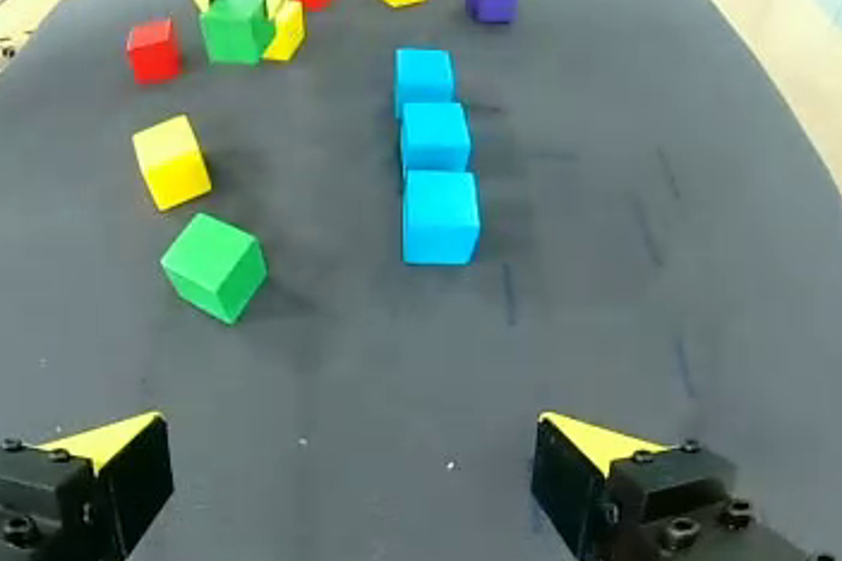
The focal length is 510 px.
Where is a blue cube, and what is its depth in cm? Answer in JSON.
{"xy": [442, 226], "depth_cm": 20.7}
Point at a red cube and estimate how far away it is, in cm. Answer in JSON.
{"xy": [149, 46], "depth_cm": 28.6}
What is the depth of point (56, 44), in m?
0.35
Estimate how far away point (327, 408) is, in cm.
19.2
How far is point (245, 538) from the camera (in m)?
0.16
